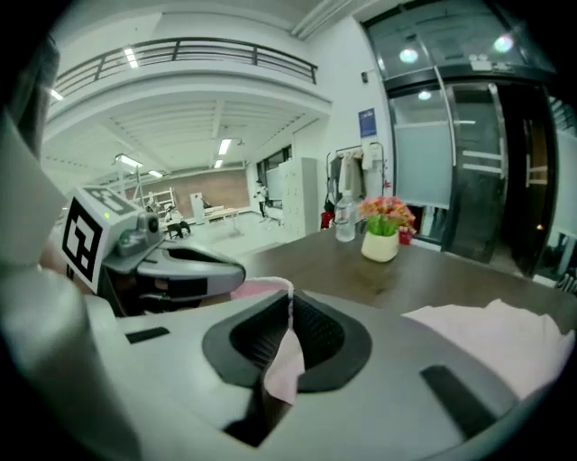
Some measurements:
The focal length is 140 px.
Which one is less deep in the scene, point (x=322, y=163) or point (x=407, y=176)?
Looks like point (x=407, y=176).

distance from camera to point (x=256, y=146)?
Point (x=256, y=146) sits about 4.62 meters away.

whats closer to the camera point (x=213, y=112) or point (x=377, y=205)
I'd say point (x=377, y=205).

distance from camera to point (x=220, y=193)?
Approximately 6.30 meters.

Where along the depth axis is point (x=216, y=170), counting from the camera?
Roughly 5.96 meters.

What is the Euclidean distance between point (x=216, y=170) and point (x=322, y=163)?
Around 5.56 meters.

